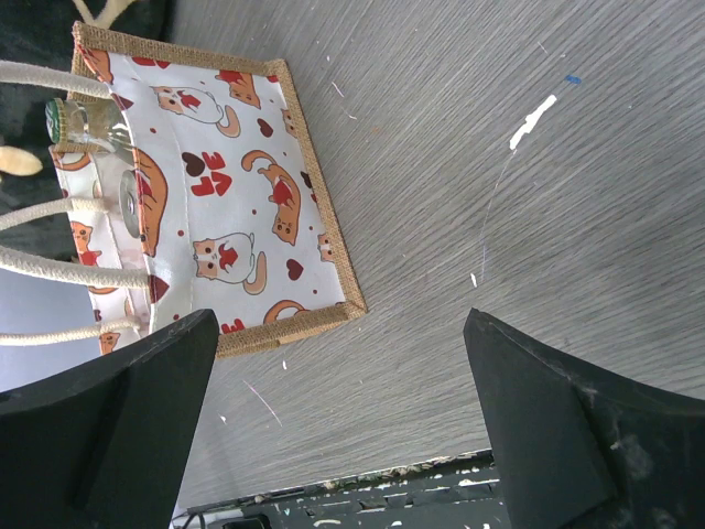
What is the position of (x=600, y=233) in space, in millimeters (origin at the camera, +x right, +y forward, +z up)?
(119, 202, 17)

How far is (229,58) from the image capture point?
326mm

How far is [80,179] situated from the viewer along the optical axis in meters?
0.355

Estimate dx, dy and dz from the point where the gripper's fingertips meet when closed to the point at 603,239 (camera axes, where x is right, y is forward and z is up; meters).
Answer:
(0.122, 0.052, 0.032)

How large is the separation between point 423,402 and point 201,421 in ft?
1.369

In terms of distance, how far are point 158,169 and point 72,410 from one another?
19.6 centimetres

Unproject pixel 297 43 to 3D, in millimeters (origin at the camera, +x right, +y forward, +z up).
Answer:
(-38, 339, 178)

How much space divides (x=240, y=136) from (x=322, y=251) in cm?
10.1

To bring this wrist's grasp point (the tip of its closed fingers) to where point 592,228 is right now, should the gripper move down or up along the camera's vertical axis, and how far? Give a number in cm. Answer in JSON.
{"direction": "up", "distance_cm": 3.7}

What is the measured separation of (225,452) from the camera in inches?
21.88

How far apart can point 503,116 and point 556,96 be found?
0.091ft

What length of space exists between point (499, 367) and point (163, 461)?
3.59 inches

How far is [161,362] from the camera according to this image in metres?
0.105

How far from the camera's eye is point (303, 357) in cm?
39.5

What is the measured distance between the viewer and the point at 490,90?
0.231 m

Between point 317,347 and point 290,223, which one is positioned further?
point 317,347

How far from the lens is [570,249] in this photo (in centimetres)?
21.3

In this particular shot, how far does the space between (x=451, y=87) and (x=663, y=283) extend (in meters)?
0.149

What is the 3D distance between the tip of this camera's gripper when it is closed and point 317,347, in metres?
0.234

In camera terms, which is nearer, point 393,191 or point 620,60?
point 620,60

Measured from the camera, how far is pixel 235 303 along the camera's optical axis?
270mm

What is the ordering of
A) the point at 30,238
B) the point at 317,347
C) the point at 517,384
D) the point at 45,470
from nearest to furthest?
the point at 45,470 < the point at 517,384 < the point at 317,347 < the point at 30,238

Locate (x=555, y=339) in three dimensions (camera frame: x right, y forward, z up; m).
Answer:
(0.109, 0.224, -0.037)

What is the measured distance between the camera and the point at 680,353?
0.607 feet

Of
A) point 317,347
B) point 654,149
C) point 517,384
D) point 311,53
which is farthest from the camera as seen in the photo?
point 317,347

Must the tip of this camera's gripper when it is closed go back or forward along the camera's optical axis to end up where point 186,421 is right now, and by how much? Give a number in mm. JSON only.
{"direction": "back", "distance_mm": 28}
